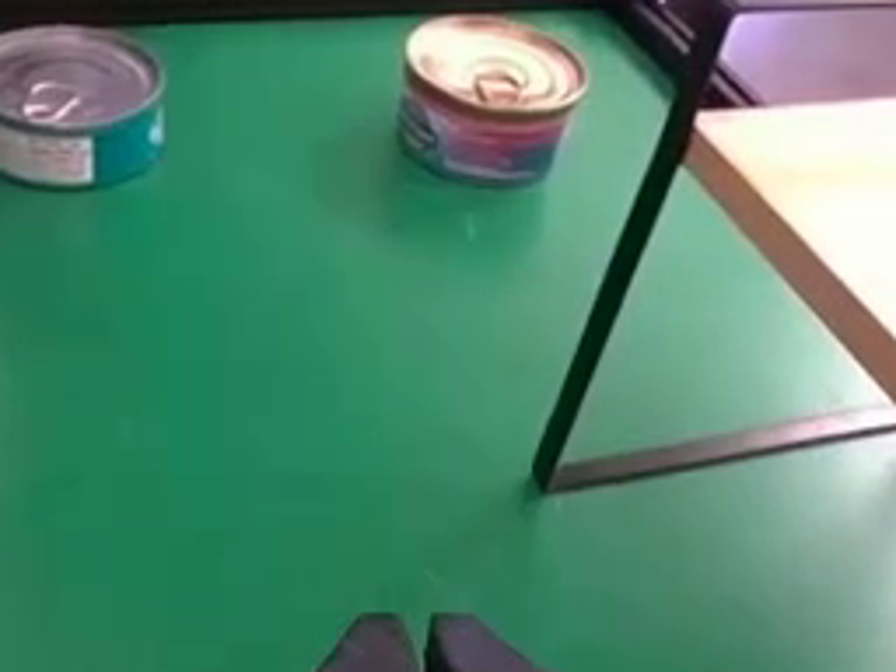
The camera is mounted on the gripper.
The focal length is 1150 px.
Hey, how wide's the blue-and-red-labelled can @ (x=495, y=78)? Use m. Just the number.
0.076

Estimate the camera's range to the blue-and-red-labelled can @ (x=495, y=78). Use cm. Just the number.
52.3

